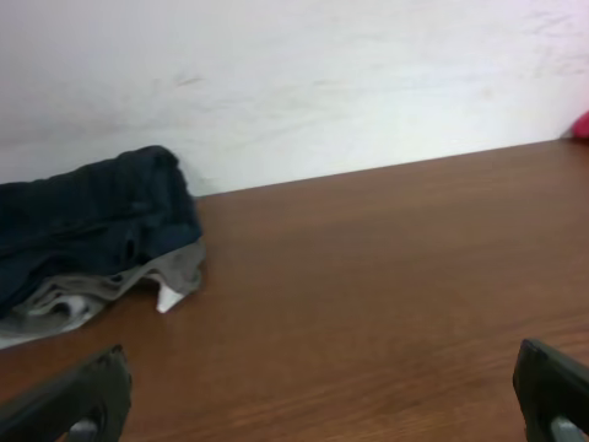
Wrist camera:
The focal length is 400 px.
From where the picture was taken, pixel (365, 333) is about 13.1 inches away.
From the camera's viewpoint, the farther of pixel (398, 365) and pixel (97, 104) is pixel (97, 104).
The distance of pixel (385, 140) from pixel (565, 255) is about 12.5 inches.
Pixel (388, 254) is at a depth of 16.9 inches.
The estimated distance from pixel (97, 104) to pixel (365, 333) is 18.0 inches.
The depth of pixel (124, 170) is 19.6 inches.
Comparing how far pixel (385, 140) and pixel (565, 255) are from the camera, the nearer is pixel (565, 255).
